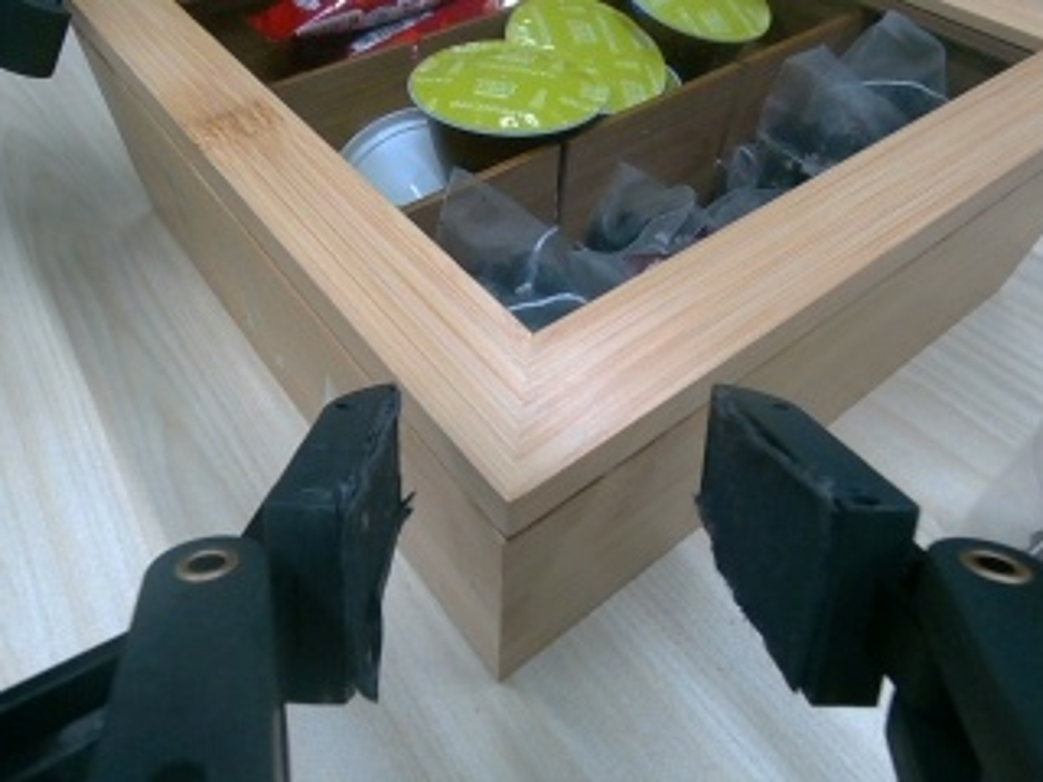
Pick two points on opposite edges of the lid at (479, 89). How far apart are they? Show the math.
Actual size ≈ 5.2 cm
Opposite edges: (409, 89), (604, 89)
Size in pixels = 604 - 409 = 195 px
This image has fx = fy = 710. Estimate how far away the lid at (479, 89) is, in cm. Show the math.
Distance = focal length × actual size / size in pixels = 710 × 5.2 / 195 = 18.9 cm
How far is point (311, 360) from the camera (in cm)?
16.9
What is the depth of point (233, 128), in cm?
16.1
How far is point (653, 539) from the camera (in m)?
0.171
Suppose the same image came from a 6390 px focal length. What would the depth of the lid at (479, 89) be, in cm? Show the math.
Distance = focal length × actual size / size in pixels = 6390 × 5.2 / 195 = 170.4 cm
